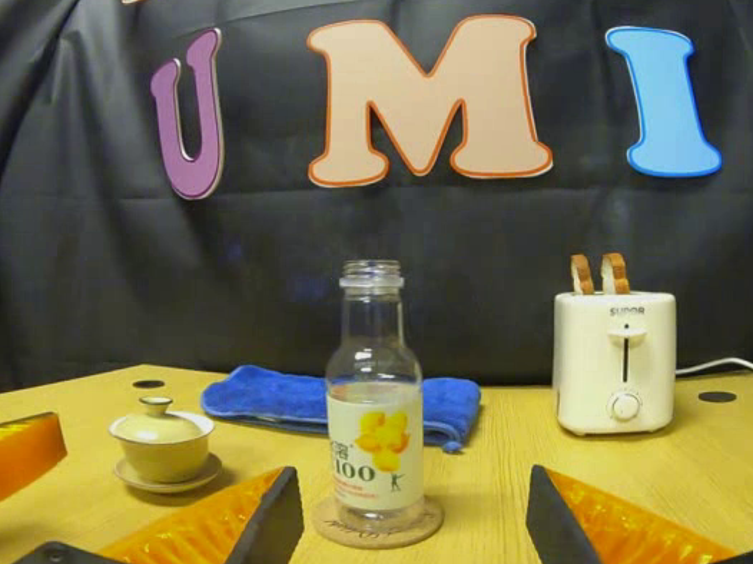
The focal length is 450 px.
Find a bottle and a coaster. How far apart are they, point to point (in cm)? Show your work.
Bottle: at (375, 377), depth ≈ 28.5 cm
Coaster: at (325, 516), depth ≈ 30.8 cm
Difference in the image plane ≈ 14.7 cm
Depth difference = 30.8 - 28.5 = 2.3 cm
Total distance = √(difference in the image plane² + depth difference²) = √(14.7² + 2.3²) = 14.9 cm
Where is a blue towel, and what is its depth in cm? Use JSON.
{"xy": [274, 398], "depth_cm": 54.0}
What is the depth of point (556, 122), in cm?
67.9
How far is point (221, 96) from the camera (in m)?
0.757
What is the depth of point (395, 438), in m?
0.283
